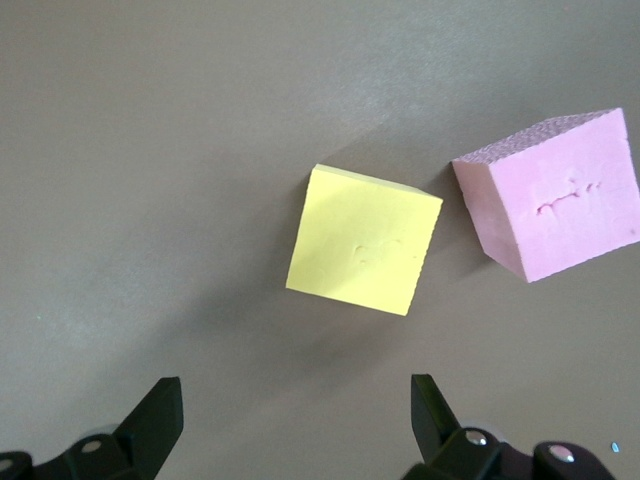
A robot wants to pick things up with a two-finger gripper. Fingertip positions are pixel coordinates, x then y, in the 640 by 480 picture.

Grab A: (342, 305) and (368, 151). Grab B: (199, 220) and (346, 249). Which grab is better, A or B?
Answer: A

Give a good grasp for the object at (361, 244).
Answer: [[283, 214], [432, 249]]

